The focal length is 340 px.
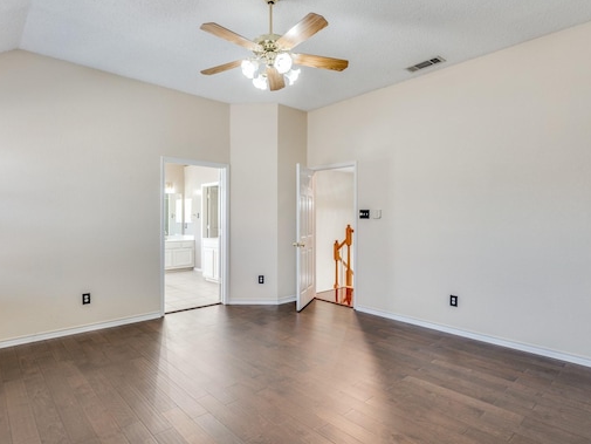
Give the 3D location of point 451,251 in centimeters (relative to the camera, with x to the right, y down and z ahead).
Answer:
(178, 34, 406)

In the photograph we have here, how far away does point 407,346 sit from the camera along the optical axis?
3644 mm

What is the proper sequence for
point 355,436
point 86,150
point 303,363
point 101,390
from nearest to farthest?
point 355,436, point 101,390, point 303,363, point 86,150

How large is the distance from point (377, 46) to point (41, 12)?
3.06 metres

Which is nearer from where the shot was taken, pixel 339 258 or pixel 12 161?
pixel 12 161

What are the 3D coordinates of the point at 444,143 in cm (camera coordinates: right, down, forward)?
(172, -92, 412)

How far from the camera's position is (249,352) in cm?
336

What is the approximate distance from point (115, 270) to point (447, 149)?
421 cm

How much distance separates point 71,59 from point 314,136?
134 inches

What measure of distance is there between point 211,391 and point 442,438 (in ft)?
5.28

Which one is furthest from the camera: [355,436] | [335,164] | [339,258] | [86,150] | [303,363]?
[339,258]

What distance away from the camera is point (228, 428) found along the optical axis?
2.13 metres

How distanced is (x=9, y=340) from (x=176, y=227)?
5.89 m

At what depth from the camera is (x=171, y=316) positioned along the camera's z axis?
4.45m

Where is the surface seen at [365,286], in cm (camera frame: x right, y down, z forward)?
(97, 91, 485)

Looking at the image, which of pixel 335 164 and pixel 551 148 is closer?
pixel 551 148

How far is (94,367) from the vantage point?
291 centimetres

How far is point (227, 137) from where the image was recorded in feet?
16.8

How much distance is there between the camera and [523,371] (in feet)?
10.2

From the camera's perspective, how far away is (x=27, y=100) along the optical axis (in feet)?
11.0

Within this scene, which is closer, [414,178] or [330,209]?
[414,178]

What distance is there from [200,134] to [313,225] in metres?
2.31

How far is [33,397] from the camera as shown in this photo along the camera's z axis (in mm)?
2382
